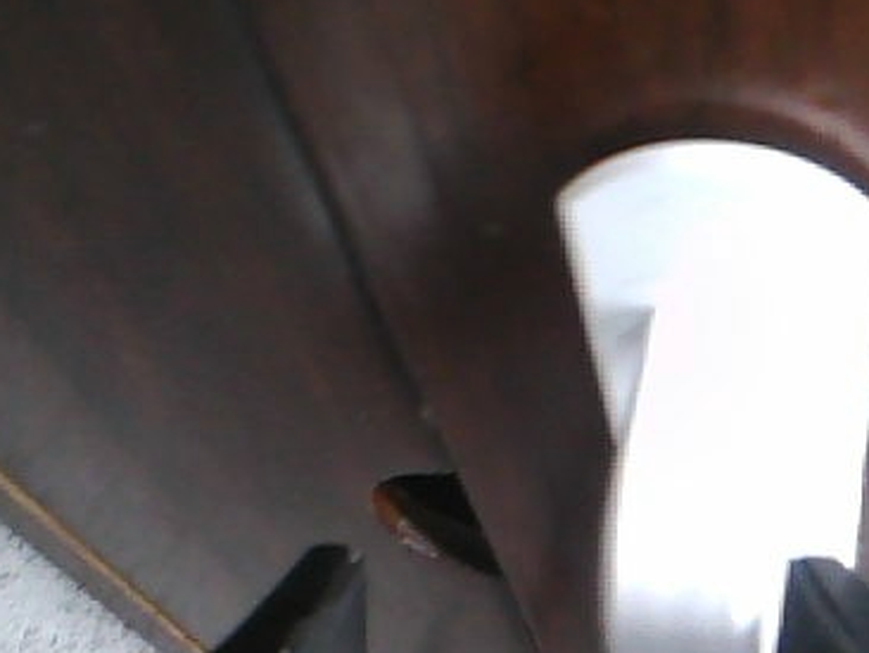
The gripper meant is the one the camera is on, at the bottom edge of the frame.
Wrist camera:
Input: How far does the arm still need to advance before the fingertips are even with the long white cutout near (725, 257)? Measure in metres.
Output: 0.010 metres.
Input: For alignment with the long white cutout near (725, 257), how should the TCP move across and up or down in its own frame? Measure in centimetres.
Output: Right by 1.5 centimetres / up by 3.6 centimetres.
